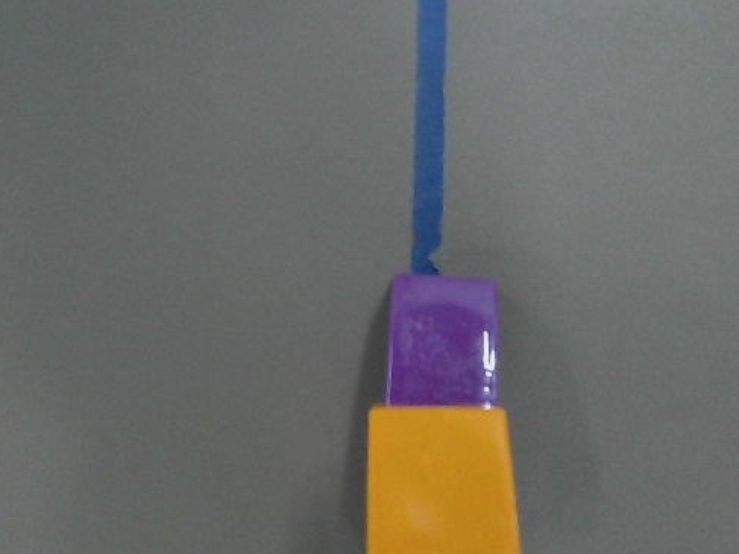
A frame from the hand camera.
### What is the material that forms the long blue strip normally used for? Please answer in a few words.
Marking or masking surfaces

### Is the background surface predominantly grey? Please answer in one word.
Yes

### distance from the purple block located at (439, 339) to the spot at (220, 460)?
84 mm.

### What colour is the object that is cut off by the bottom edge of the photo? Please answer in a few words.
Orange

